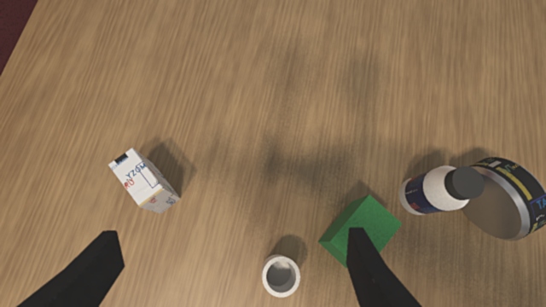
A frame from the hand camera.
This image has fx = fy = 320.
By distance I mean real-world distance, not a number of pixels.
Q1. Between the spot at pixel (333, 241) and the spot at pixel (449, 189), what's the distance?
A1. 11.7cm

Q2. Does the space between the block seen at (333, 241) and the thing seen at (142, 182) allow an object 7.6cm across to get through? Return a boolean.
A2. true

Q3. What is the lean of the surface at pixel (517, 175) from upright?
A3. 64°

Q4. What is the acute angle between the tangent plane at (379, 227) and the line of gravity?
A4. 90°

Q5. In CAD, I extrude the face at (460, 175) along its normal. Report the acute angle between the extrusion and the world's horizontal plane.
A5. 90°

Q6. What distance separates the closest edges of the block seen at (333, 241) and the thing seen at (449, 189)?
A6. 3.9cm

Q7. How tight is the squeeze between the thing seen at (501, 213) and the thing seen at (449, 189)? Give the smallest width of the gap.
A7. 1.7cm

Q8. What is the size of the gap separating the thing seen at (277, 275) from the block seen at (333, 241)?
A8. 3.8cm

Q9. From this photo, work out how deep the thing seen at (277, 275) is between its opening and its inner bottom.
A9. 4.4cm

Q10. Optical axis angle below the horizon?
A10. 74°

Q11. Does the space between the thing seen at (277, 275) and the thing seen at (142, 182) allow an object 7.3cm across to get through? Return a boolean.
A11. true

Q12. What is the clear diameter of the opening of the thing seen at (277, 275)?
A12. 2.8cm

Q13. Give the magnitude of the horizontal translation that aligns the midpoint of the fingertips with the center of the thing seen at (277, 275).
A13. 4.5cm

